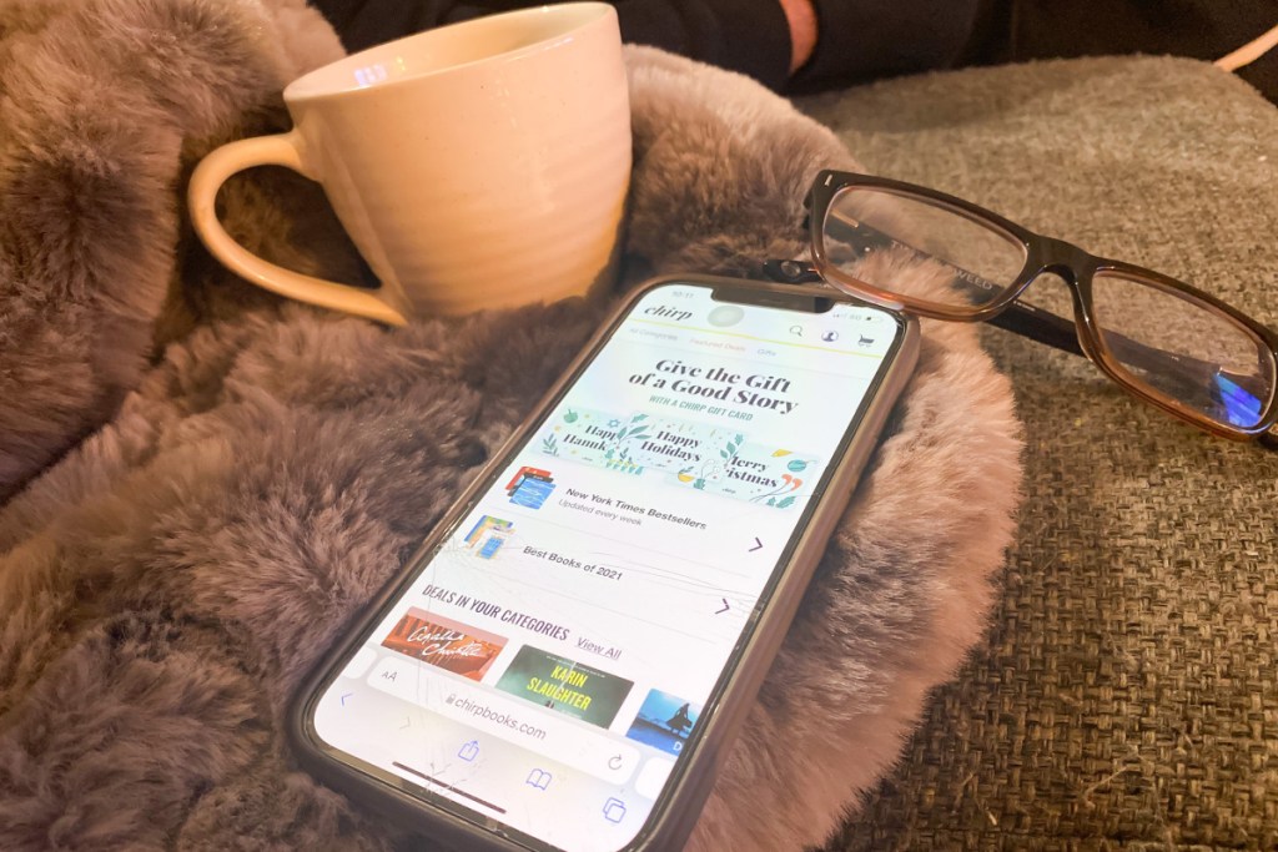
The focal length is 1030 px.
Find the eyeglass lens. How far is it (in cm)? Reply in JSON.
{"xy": [914, 235], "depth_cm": 26.6}
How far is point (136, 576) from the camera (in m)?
0.186
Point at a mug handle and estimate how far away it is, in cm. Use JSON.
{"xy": [251, 261], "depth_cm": 24.3}
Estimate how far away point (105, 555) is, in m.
0.189
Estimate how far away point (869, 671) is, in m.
0.186
